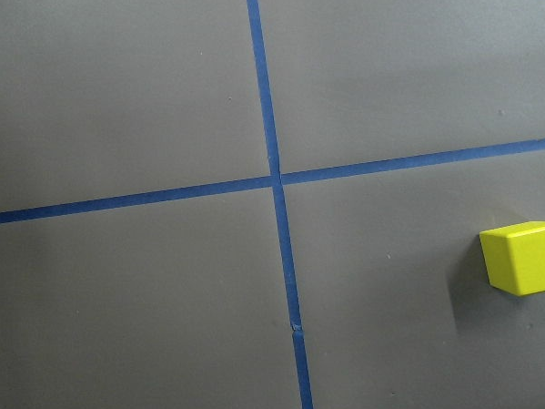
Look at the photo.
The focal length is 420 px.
Q1. I'm wondering how far the surface at (490, 327) is from the surface at (514, 356).
A1. About 33 millimetres.

Q2. What's the camera depth reading for the surface at (490, 327)?
A2. About 374 millimetres.

Q3. Would you say the surface at (107, 383) sits under 600 millimetres away from the camera? Reply YES or NO.
A3. YES.

Q4. Range to the surface at (514, 356)?
A4. About 373 millimetres.

Q5. For this image, determine the depth of the surface at (22, 41).
A5. About 386 millimetres.

Q6. Determine the distance from the surface at (298, 198) to the surface at (256, 292).
A6. About 93 millimetres.

Q7. Measure the surface at (369, 334) to the surface at (22, 41), straight line.
A7. About 412 millimetres.

Q8. From where this photo was taken, how far away is the surface at (256, 292)?
A8. About 379 millimetres.

